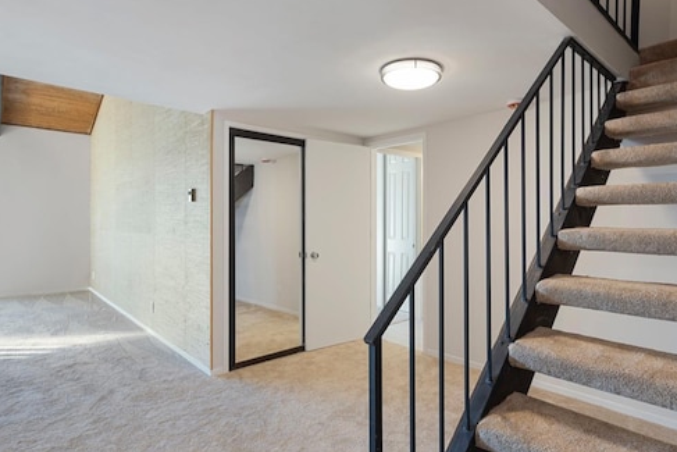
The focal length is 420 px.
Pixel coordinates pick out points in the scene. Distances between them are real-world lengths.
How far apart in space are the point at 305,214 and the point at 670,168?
2830 mm

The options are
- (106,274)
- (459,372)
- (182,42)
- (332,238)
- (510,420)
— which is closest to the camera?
(510,420)

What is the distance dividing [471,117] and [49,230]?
7.27 meters

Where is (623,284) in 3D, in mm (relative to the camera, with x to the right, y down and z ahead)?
(1100, 225, 1534)

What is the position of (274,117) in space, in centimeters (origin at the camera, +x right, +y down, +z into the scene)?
(-53, -92, 363)

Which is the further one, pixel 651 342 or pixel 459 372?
pixel 459 372

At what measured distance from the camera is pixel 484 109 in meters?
3.22

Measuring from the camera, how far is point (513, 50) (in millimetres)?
2099

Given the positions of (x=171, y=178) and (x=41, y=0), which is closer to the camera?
(x=41, y=0)

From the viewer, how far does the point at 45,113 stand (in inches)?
279

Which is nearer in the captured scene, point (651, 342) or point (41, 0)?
point (41, 0)

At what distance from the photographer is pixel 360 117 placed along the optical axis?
3604mm

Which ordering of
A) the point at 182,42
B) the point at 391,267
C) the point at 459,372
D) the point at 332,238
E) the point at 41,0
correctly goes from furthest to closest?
the point at 391,267
the point at 332,238
the point at 459,372
the point at 182,42
the point at 41,0

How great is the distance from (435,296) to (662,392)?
2585 millimetres

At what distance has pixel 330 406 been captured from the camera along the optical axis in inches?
111

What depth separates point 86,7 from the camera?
185 cm

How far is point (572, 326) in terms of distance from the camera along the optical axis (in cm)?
283

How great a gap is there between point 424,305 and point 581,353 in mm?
2435

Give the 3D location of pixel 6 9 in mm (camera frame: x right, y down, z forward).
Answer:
(-1371, -905, 1880)

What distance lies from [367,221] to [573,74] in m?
2.60

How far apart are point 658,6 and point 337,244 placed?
10.8 feet

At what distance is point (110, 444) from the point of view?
2503mm

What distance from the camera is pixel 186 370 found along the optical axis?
142 inches
